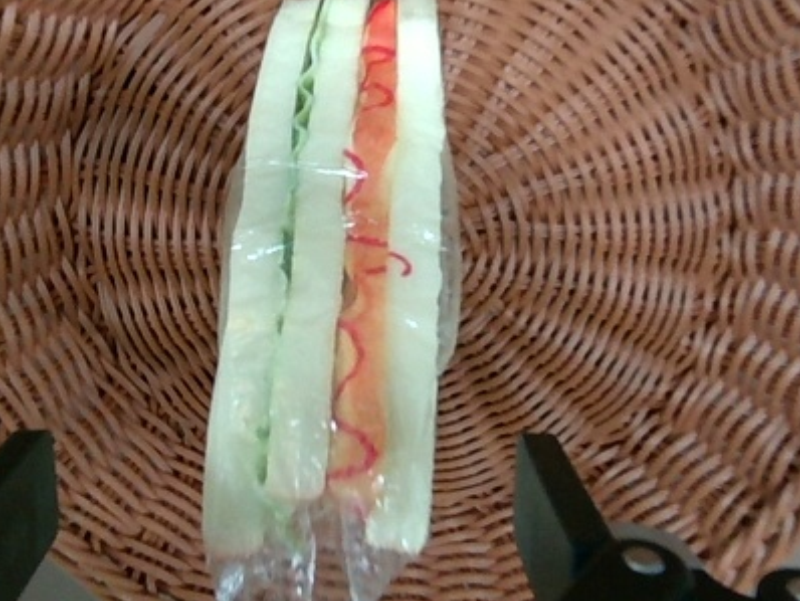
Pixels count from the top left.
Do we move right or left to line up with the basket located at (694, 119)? right
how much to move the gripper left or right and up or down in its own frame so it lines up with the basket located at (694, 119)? 12.2 cm to the right and 6.2 cm up
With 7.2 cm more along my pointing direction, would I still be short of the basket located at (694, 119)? yes
